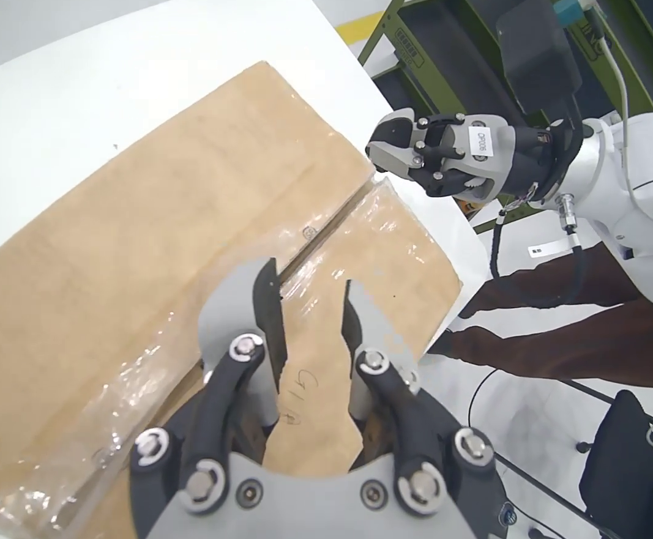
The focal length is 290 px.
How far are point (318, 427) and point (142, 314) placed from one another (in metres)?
0.13

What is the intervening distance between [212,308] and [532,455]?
1.78m

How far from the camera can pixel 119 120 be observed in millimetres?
321

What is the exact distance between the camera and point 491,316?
1.37m

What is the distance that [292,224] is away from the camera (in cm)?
19.8

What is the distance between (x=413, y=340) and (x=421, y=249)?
0.239ft

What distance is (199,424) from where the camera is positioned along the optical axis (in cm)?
6.7

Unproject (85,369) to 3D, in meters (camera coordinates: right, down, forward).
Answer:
(-0.127, 0.052, 0.140)

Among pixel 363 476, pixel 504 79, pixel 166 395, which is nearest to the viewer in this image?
pixel 363 476

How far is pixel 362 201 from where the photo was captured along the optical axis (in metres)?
0.23

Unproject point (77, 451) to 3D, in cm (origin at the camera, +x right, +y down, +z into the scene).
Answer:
(-12.7, 9.3, 13.0)

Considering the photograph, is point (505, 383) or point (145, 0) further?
point (505, 383)

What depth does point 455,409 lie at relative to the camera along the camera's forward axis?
117.0 centimetres

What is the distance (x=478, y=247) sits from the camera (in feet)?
1.66

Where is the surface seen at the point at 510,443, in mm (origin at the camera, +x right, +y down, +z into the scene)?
(828, 779, 1248)

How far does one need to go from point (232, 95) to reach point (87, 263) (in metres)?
0.14

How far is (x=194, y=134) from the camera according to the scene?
0.620 ft

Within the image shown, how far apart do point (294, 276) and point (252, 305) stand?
0.319 feet

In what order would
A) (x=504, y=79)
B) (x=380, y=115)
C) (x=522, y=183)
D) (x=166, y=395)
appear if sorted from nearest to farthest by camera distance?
(x=166, y=395)
(x=522, y=183)
(x=380, y=115)
(x=504, y=79)

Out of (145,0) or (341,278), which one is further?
(145,0)

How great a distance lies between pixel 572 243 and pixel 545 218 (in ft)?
5.77

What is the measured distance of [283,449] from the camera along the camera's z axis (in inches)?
6.78

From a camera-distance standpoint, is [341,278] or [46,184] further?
[46,184]
